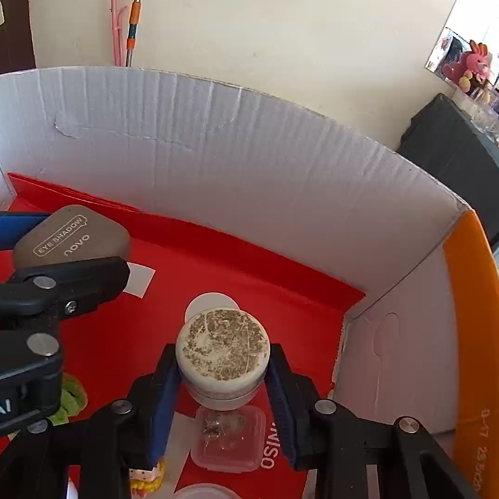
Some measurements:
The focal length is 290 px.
[request] How much jaw opening does the speckled round jar require? In inches, please. Digits only.
[reply] 1.2
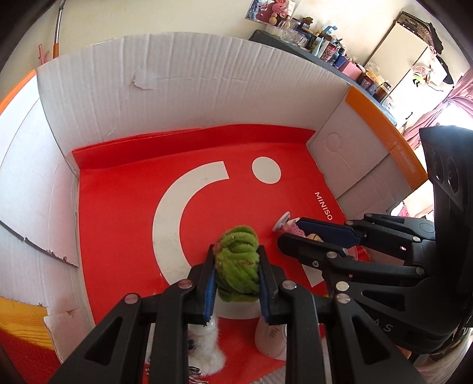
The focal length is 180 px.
[request] How much jaw opening does the fuzzy green toy require? In inches, please. Digits only.
[reply] 0.9
